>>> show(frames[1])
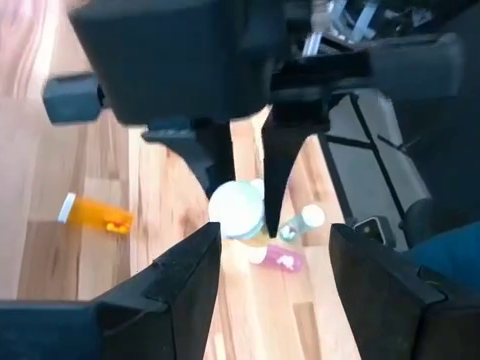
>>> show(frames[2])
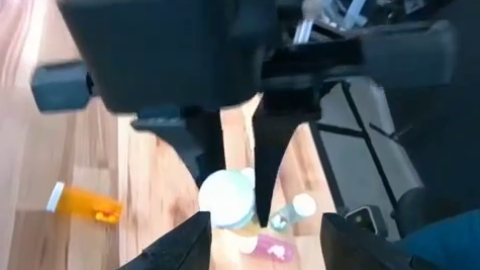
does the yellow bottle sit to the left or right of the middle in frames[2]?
left
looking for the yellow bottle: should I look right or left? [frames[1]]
left
